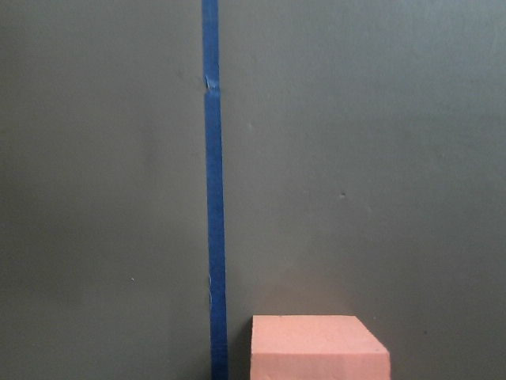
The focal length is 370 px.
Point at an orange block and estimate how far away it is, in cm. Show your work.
Location: (294, 347)
Edge pixels: (251, 347), (383, 347)
Apparent size = 383 − 251 = 132 px
True size ≈ 5.9 cm
Distance = focal length × true size / apparent size = 370 × 5.9 / 132 = 16.5 cm
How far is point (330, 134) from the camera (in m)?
0.222
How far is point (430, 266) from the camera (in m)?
0.219
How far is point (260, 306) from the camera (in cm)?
21.9
